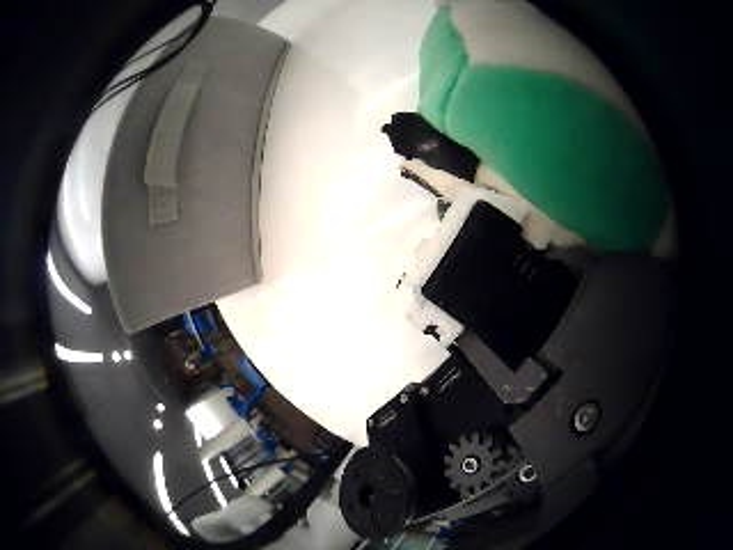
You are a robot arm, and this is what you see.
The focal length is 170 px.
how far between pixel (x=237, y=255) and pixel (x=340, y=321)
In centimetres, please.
about 12.5 cm
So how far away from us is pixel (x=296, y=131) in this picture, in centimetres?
about 11.4 cm
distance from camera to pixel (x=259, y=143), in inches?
about 5.2 in
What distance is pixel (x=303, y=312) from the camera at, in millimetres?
about 158 mm
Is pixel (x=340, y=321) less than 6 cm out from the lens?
no
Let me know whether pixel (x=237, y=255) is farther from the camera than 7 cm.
yes
